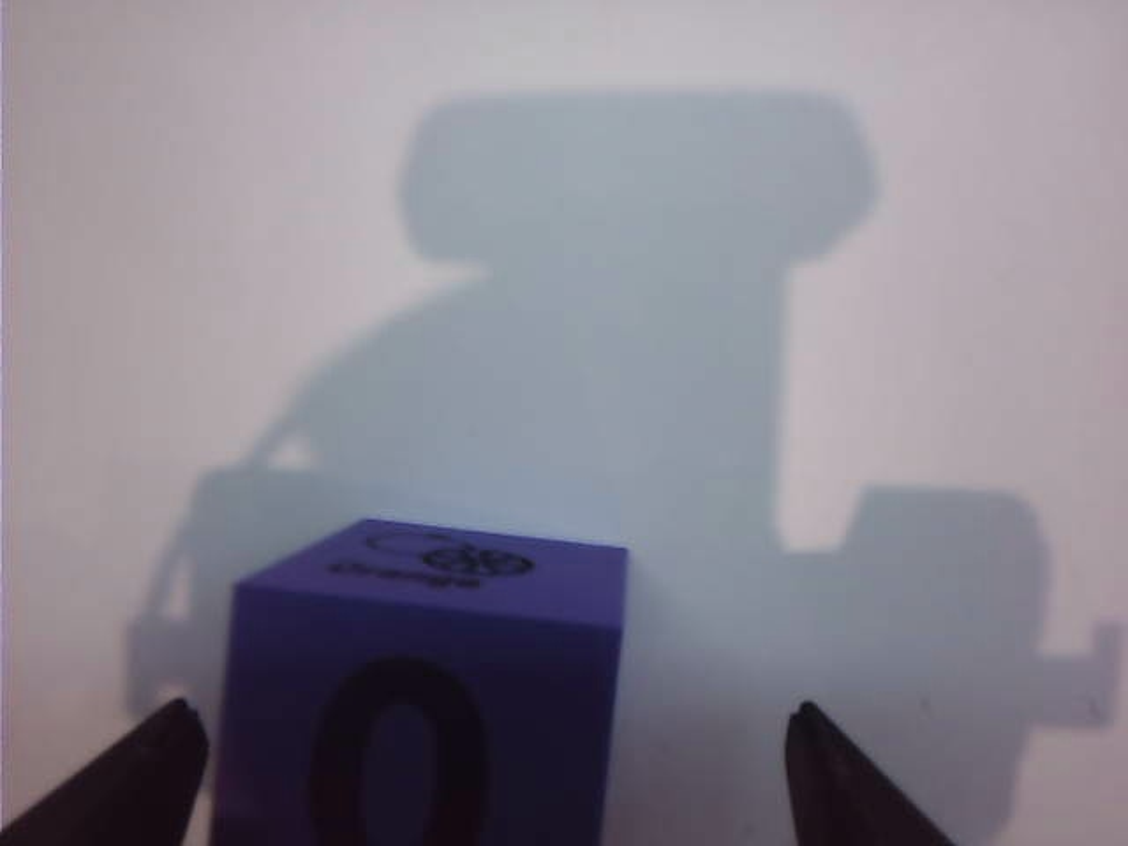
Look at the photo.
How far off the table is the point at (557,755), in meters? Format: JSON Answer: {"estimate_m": 0.051}
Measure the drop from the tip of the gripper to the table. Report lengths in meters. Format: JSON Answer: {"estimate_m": 0.057}
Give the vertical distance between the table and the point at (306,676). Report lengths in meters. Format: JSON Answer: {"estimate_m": 0.052}
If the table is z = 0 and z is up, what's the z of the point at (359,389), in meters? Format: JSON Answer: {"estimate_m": 0.000}
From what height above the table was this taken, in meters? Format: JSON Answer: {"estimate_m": 0.150}
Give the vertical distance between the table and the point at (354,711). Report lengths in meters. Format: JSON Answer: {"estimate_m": 0.052}
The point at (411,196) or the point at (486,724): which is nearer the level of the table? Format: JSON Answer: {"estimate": "point at (411,196)"}
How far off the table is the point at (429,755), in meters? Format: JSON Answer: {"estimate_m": 0.052}
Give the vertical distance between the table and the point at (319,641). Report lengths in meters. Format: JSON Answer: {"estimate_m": 0.052}
